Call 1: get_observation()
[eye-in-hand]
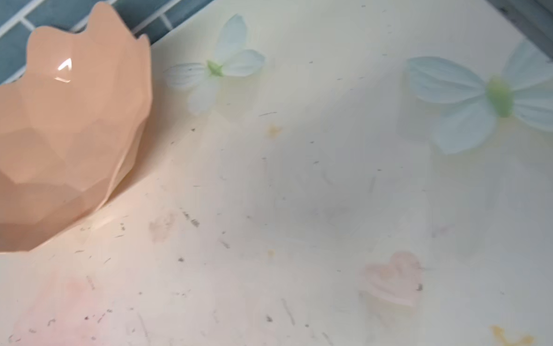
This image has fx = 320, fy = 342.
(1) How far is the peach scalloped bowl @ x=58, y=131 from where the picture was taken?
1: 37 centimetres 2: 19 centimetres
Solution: 1: 37 centimetres
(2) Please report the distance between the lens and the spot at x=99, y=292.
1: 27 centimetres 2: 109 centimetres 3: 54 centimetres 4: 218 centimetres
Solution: 1: 27 centimetres
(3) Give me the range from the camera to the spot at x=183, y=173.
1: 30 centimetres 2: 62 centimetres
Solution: 1: 30 centimetres
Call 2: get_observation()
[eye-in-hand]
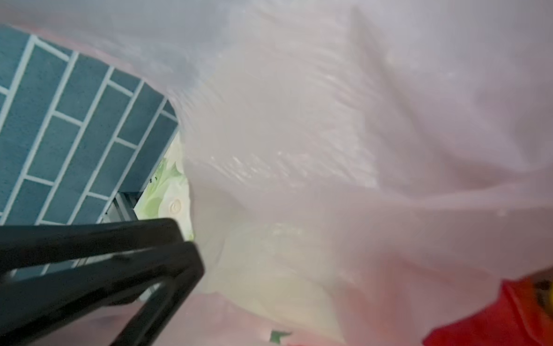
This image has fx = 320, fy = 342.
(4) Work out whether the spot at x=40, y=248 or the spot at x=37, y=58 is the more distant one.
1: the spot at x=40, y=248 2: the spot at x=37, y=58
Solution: 2: the spot at x=37, y=58
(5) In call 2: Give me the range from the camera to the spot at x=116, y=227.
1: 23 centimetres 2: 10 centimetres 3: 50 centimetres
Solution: 2: 10 centimetres
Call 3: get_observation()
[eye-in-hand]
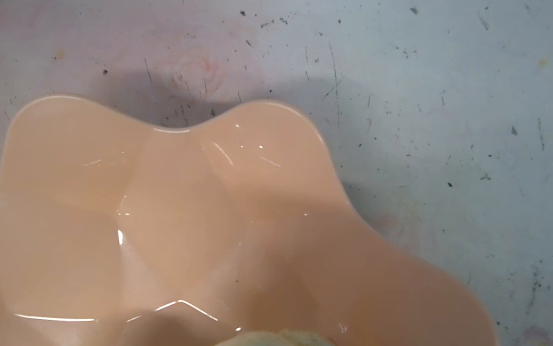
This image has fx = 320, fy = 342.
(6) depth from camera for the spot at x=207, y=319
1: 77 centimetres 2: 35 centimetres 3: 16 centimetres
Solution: 3: 16 centimetres
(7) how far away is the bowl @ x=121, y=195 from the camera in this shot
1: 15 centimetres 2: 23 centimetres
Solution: 1: 15 centimetres
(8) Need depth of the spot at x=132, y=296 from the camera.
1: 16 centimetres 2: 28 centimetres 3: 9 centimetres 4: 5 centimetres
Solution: 1: 16 centimetres
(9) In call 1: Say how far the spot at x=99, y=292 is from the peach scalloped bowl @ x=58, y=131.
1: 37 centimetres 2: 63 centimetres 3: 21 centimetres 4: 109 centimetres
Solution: 3: 21 centimetres
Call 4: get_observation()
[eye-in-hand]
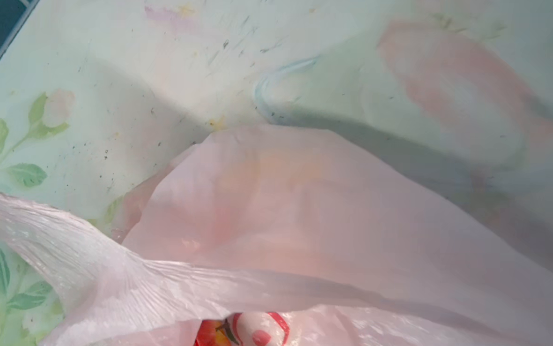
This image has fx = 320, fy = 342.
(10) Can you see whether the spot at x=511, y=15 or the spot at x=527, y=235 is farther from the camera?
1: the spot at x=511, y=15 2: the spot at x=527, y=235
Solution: 1: the spot at x=511, y=15
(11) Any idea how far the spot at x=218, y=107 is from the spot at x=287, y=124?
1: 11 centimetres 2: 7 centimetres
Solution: 2: 7 centimetres
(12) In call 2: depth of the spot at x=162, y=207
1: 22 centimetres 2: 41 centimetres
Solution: 2: 41 centimetres
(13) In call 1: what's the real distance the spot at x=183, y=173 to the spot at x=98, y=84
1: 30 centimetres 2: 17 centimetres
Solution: 2: 17 centimetres
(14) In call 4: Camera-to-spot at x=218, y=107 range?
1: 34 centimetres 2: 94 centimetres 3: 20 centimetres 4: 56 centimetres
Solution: 1: 34 centimetres
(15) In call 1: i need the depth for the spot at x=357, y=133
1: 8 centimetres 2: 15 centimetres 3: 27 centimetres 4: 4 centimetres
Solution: 3: 27 centimetres
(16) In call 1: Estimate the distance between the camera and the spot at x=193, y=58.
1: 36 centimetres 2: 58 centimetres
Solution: 1: 36 centimetres
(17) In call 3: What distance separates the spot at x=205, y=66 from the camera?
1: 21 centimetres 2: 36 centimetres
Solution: 1: 21 centimetres
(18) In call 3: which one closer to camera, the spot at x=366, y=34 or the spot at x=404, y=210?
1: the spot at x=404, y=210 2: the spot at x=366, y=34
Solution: 1: the spot at x=404, y=210
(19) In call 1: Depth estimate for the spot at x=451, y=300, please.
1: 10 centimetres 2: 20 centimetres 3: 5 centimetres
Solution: 2: 20 centimetres
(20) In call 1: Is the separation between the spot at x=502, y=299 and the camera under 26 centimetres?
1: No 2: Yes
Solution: 2: Yes
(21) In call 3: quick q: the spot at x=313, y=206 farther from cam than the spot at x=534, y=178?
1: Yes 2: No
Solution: 2: No
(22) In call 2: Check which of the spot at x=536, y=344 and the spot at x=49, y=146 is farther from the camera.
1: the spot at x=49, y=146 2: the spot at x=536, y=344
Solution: 1: the spot at x=49, y=146
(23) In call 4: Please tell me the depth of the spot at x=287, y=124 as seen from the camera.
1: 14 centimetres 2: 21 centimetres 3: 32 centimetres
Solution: 3: 32 centimetres
